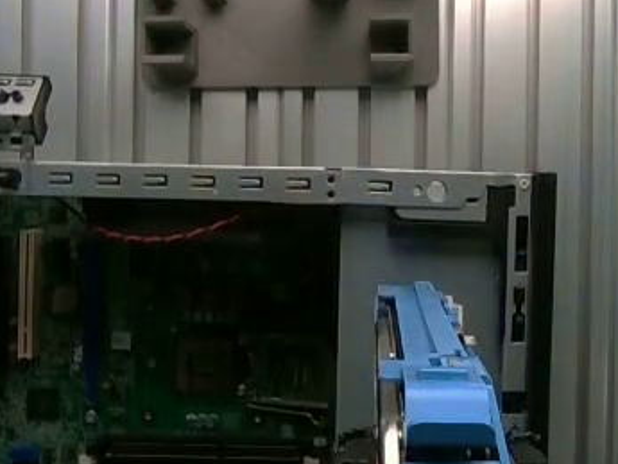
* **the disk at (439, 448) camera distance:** 0.134 meters
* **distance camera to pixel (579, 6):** 0.481 meters
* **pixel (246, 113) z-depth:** 0.505 meters
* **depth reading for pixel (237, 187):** 0.331 meters
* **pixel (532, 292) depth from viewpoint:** 0.326 meters
